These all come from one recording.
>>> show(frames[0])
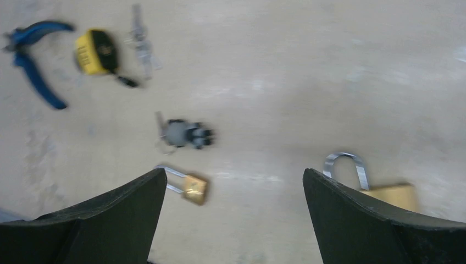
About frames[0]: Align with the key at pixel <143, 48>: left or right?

left

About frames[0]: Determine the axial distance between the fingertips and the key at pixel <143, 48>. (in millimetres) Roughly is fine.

175 millimeters

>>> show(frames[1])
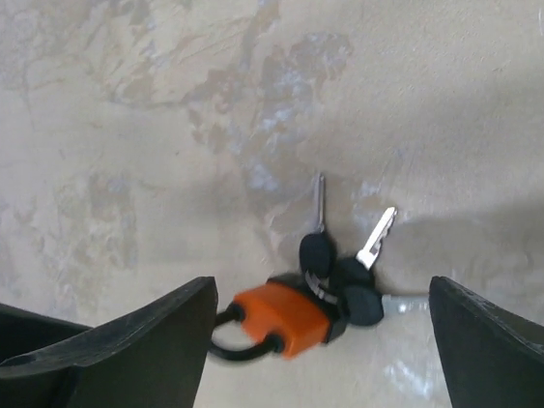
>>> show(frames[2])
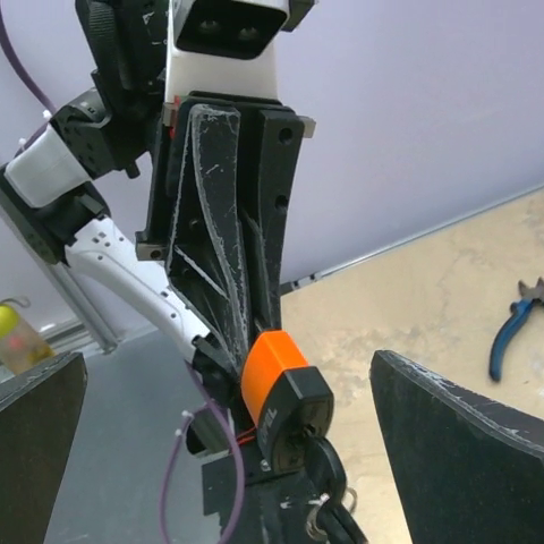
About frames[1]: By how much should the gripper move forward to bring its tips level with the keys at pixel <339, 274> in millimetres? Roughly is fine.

38 millimeters

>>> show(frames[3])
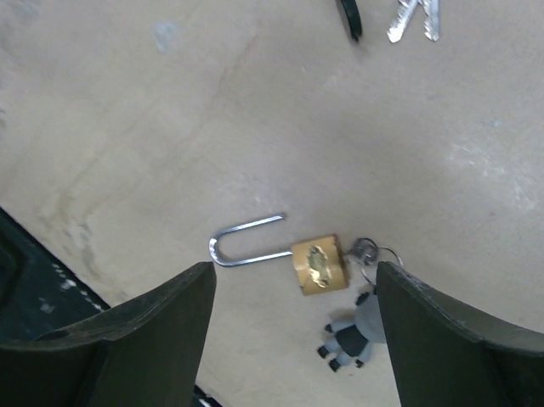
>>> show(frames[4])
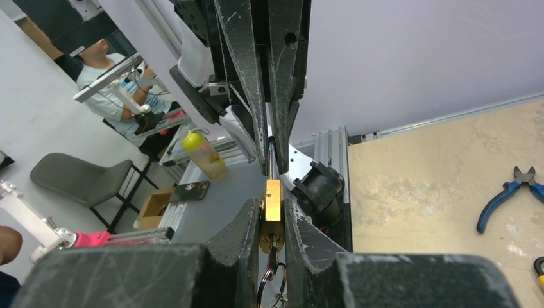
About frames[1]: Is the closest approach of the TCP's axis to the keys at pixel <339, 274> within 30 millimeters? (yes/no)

no

